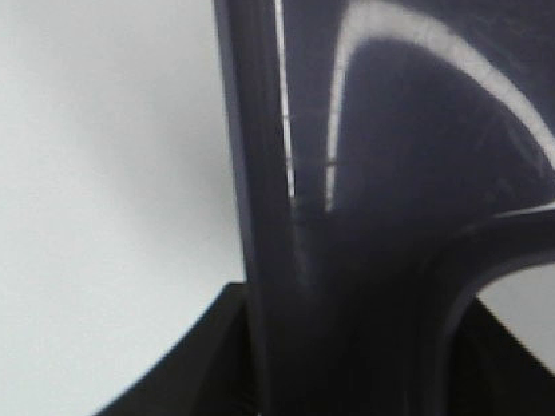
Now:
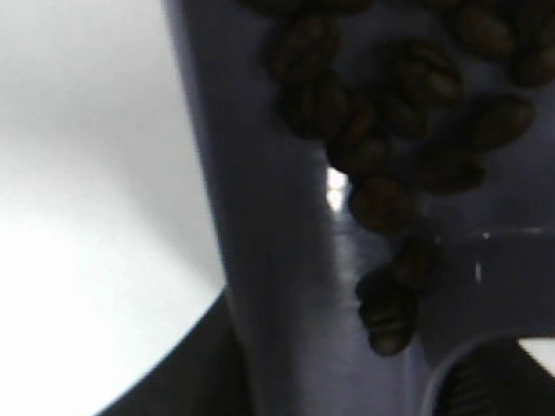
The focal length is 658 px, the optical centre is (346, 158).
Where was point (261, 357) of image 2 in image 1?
on the gripper
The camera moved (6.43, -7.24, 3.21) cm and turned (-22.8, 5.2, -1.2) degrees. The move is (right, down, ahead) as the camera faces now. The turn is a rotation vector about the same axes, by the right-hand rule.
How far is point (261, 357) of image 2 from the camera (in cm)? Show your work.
Same point in image 1: it moves with the camera, so can't triangulate
Estimated depth ≈ 11.9 cm
